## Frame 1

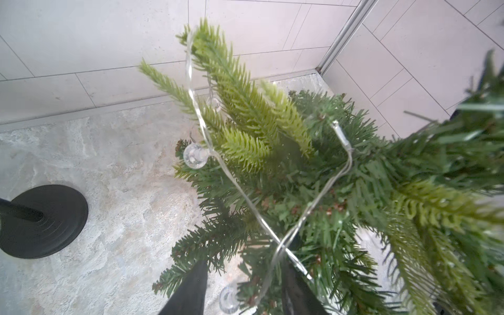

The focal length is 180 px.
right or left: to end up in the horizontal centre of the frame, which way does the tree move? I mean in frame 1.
left
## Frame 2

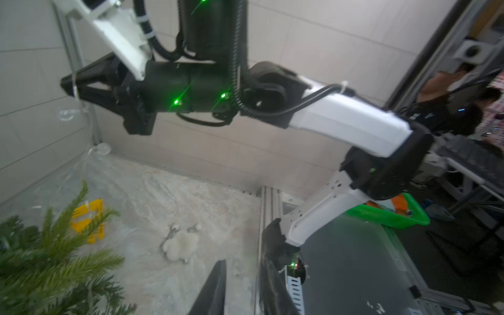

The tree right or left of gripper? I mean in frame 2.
left
